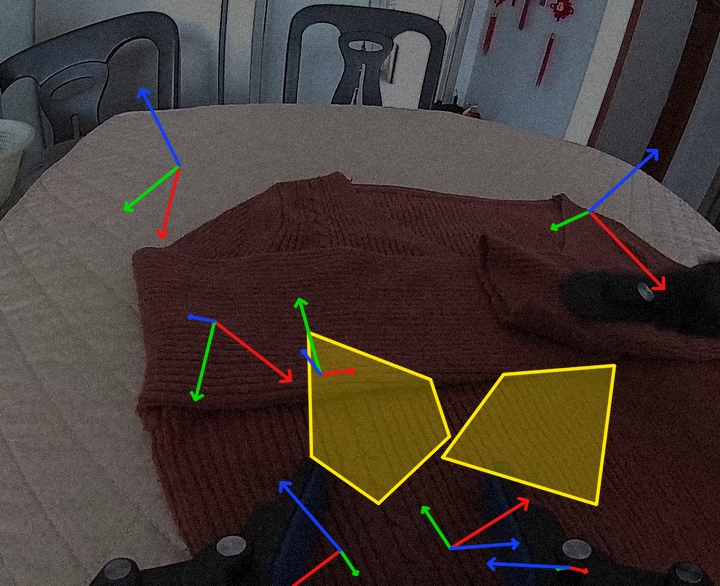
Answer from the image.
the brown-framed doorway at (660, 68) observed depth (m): 2.194
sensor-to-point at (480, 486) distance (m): 0.113
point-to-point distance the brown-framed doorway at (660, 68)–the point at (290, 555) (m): 3.752
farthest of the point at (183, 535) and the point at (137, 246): point at (137, 246)
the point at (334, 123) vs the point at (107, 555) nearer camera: point at (107, 555)
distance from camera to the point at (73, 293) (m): 0.182
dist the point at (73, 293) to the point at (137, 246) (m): 0.049
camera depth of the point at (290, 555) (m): 0.071
